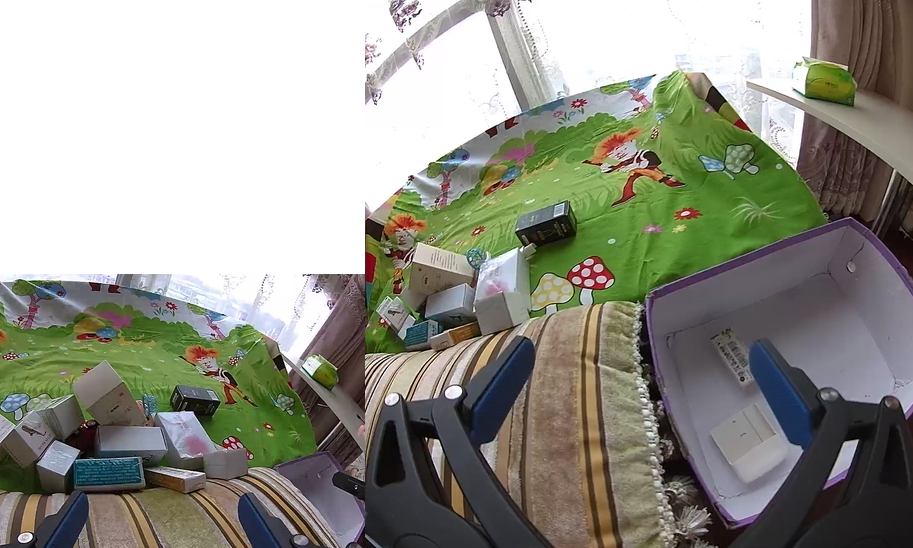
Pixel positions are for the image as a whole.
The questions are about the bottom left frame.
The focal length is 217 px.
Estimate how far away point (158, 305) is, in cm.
62.4
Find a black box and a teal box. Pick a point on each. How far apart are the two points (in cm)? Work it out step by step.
Black box: at (194, 400), depth ≈ 37.3 cm
Teal box: at (108, 474), depth ≈ 20.4 cm
Gap across the image ≈ 14.6 cm
Depth gap = 37.3 - 20.4 = 16.9 cm
Distance = sqrt(gap across the image^2 + depth gap^2) = sqrt(14.6^2 + 16.9^2) = 22.3 cm
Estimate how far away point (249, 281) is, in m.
0.64
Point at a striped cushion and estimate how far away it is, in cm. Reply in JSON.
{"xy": [131, 543], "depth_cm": 13.8}
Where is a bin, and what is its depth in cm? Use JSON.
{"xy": [324, 494], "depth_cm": 48.7}
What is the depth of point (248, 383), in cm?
54.9
